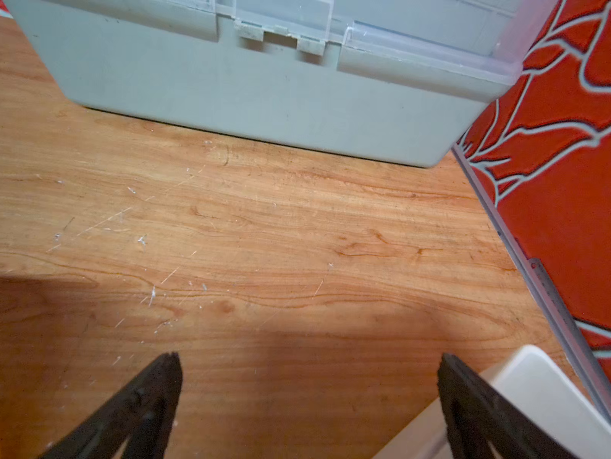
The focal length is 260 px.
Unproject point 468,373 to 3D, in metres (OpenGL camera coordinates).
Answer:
(0.051, -0.042, -0.079)

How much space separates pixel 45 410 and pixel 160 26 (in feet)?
0.747

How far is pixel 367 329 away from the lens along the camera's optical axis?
17.8cm

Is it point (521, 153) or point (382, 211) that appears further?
point (521, 153)

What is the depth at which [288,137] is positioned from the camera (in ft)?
0.888

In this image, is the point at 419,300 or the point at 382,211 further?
the point at 382,211

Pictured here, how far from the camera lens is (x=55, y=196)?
0.639 ft

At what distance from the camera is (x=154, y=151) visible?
9.46 inches

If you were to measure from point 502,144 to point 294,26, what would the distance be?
32.4cm

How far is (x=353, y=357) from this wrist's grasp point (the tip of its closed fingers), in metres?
0.078

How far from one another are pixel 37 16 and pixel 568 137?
0.493 m

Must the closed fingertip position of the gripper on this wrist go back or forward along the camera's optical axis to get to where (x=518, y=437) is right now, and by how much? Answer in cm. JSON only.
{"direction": "back", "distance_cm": 3.6}

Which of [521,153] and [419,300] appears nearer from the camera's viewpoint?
[419,300]

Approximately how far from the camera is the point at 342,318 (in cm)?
17.9

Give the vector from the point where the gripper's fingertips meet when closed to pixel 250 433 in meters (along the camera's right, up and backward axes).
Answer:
(-0.032, -0.048, -0.039)

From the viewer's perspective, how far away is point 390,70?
0.659 feet

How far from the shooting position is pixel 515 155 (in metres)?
0.323

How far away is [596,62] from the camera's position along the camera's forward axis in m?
0.248

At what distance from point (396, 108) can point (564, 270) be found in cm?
23.9

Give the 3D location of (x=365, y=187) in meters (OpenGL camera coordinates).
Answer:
(0.063, 0.041, -0.267)

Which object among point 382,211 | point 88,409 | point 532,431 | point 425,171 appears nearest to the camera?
point 532,431

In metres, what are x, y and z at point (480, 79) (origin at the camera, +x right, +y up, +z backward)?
(0.143, 0.114, -0.203)

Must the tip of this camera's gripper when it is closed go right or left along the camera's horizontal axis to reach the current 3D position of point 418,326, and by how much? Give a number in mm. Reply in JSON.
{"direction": "right", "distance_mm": 79}

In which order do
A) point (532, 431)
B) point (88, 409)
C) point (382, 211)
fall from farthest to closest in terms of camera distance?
point (382, 211) > point (88, 409) > point (532, 431)

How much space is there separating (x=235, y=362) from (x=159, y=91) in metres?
0.227

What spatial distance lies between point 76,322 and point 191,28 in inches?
7.64

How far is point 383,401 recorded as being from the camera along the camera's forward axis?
5.99 inches
